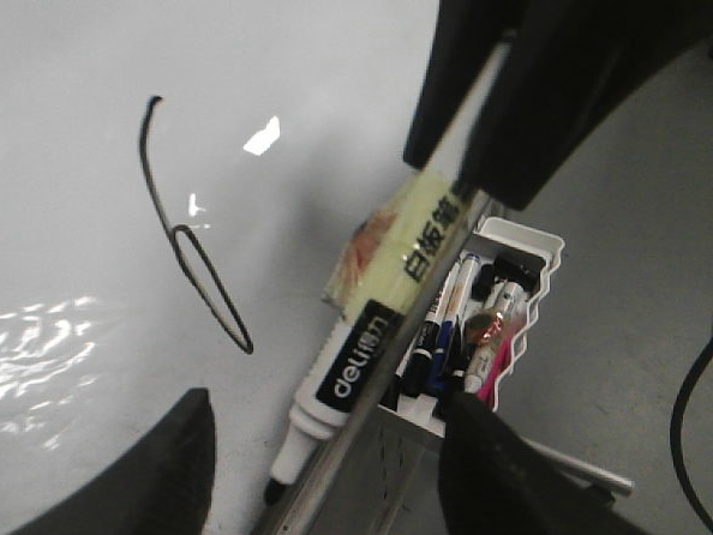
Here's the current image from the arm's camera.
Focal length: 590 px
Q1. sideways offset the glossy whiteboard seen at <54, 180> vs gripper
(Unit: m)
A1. Estimate: 0.09 meters left.

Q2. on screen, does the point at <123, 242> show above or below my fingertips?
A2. In the image, the point at <123, 242> is above the fingertips.

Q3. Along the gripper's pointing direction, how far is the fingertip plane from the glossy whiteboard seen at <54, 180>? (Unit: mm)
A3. About 106 millimeters, forward only.

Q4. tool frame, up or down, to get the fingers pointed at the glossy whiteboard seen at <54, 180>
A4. Move up.

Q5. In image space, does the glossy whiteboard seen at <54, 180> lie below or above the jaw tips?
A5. The glossy whiteboard seen at <54, 180> appears above the jaw tips in the image.

